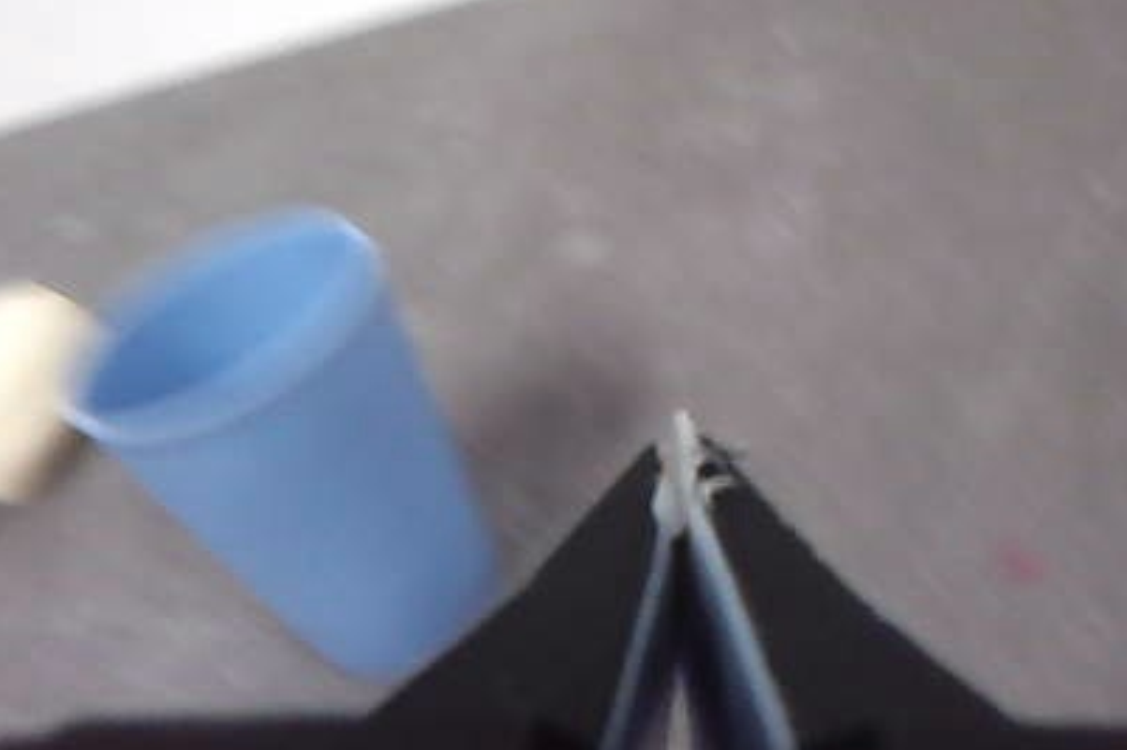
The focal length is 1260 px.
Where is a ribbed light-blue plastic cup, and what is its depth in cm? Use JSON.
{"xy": [251, 383], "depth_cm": 29.0}
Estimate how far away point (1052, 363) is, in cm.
36.0
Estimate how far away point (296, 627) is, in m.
0.34
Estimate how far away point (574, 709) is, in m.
0.08
